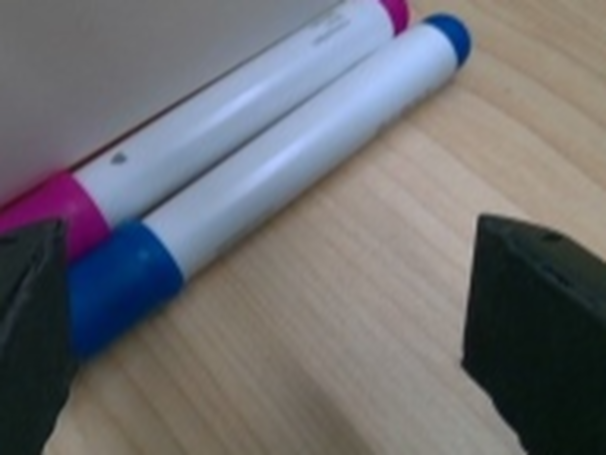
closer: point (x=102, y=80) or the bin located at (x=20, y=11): the bin located at (x=20, y=11)
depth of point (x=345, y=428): 13.2cm
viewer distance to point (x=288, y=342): 13.7cm
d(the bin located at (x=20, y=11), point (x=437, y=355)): 9.9cm
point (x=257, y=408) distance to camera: 13.1cm
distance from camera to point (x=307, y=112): 14.4cm
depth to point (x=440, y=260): 15.0cm
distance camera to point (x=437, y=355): 14.1cm
